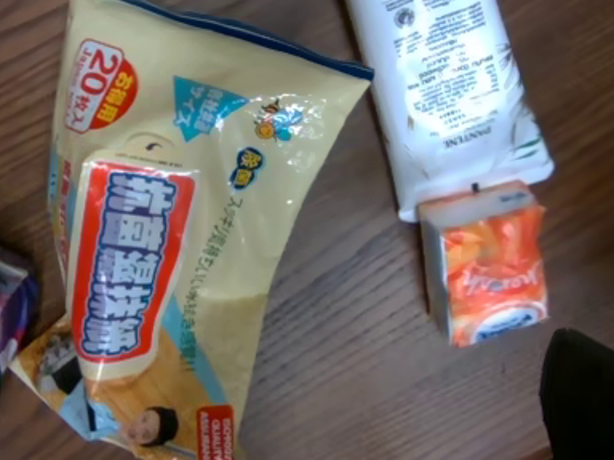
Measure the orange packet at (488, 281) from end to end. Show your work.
Physical span: about 7.1 cm
Edge pixels: (478, 193), (495, 334)
Apparent span = sqrt((495 - 478)^2 + (334 - 193)^2) = 142 px
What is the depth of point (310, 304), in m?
0.28
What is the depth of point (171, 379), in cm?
24.0
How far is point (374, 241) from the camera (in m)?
0.27
